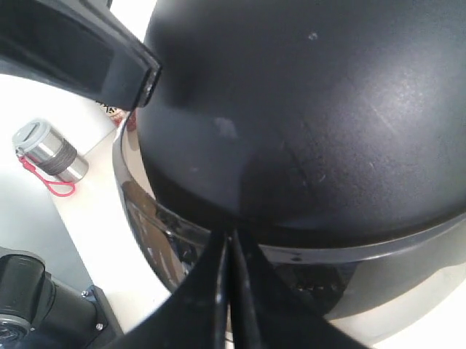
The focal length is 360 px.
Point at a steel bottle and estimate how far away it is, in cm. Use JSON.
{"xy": [47, 152], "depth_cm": 75.7}
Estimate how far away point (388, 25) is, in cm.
11.1
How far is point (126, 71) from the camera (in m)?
0.12
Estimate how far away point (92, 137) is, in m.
0.90
